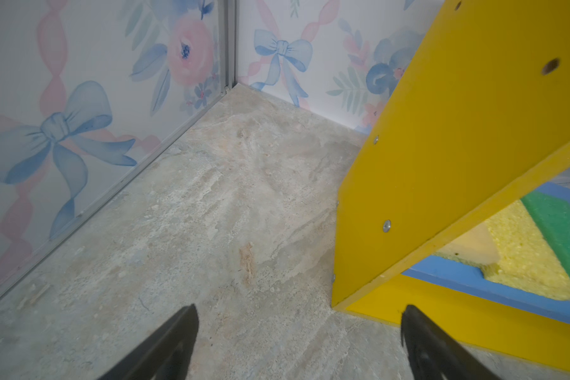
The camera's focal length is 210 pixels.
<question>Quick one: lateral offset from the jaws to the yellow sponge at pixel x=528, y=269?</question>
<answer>19.4 centimetres right.</answer>
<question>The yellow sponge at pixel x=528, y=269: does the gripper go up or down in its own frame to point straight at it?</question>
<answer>Down.</answer>
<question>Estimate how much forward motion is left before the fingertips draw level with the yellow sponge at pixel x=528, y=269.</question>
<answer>Approximately 6.9 centimetres.</answer>
